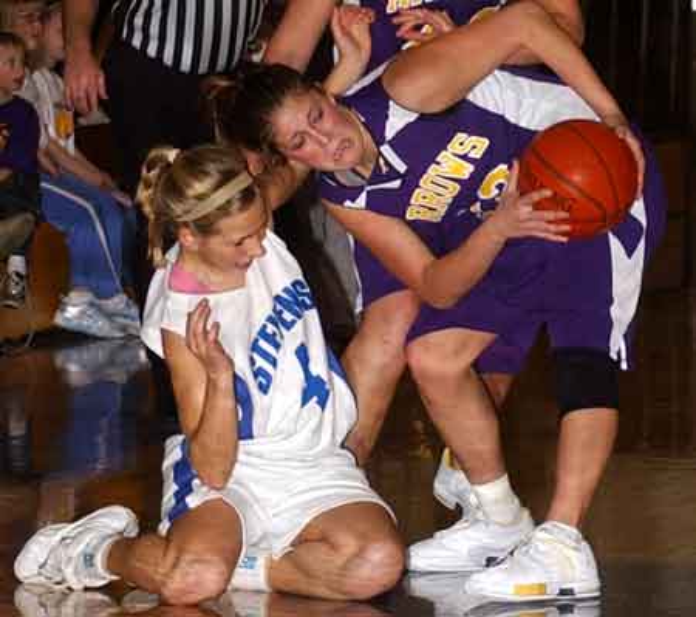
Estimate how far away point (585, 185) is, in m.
6.69
